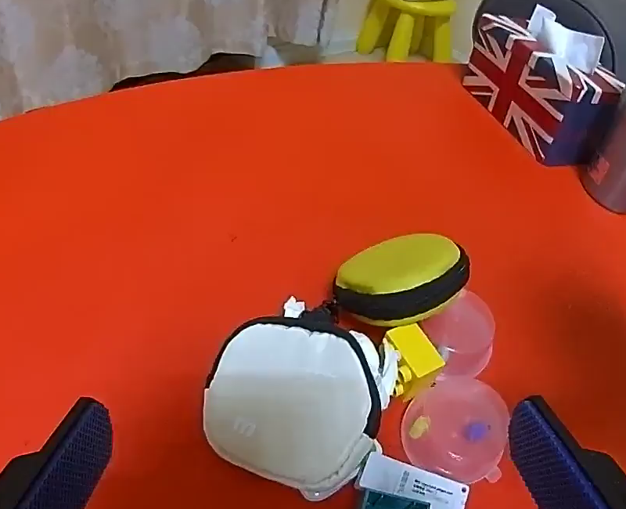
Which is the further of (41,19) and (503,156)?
(41,19)

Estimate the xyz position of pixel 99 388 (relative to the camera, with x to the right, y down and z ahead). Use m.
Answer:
(-0.118, 0.073, 0.240)

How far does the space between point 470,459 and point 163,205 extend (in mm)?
267

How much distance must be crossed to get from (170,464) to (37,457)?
0.16 meters

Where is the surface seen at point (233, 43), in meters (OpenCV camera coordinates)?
(-0.220, -0.589, 1.241)

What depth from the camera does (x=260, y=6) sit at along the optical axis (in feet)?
3.87

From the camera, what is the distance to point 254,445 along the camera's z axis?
0.695ft

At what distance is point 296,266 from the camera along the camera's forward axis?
1.040 feet

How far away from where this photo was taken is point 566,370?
28.2 cm

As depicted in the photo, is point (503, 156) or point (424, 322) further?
point (503, 156)

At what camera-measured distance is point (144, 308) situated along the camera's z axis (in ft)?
0.92

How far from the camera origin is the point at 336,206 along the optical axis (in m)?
0.36

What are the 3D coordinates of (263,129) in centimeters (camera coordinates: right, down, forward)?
(-4.4, -11.2, 42.2)

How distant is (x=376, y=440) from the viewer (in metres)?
0.24

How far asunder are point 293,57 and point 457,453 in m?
1.45

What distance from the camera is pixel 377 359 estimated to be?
24.0 cm

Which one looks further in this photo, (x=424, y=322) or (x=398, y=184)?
(x=398, y=184)

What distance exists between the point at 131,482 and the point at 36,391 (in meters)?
0.08

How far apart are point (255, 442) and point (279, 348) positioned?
0.05m

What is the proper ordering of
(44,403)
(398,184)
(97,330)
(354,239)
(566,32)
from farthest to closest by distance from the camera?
(566,32) → (398,184) → (354,239) → (97,330) → (44,403)

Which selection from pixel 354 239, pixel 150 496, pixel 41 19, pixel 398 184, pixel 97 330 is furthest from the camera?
pixel 41 19

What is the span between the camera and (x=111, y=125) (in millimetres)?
407

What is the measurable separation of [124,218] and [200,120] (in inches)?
5.45
